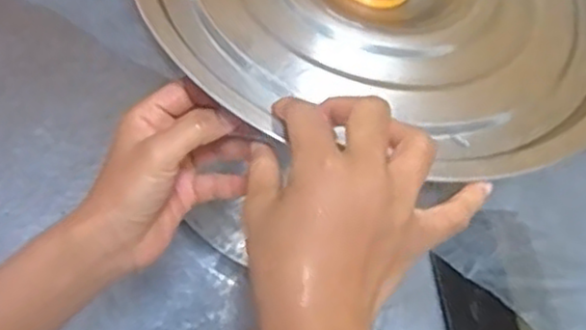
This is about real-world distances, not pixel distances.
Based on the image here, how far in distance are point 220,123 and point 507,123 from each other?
0.526ft

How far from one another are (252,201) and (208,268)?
1.070 ft

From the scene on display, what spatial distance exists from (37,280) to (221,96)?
0.473 feet

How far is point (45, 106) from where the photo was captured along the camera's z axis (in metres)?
0.703

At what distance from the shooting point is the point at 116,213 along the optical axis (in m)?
0.384

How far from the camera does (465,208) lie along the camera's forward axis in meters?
0.371

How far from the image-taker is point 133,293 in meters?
0.644

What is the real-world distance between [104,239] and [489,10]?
0.271 m

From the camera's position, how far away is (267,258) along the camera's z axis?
12.70 inches

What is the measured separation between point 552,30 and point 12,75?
1.699 feet

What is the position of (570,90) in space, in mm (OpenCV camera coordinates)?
(157, -45, 444)

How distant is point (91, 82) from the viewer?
72.9 centimetres

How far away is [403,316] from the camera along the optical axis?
26.53 inches

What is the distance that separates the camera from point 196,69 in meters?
0.397

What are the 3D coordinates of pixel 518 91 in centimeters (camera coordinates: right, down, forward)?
(12.6, -4.3, 43.4)

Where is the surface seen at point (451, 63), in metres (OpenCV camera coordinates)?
(0.090, -0.060, 0.433)

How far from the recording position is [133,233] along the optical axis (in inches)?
15.35

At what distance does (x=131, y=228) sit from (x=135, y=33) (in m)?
0.119
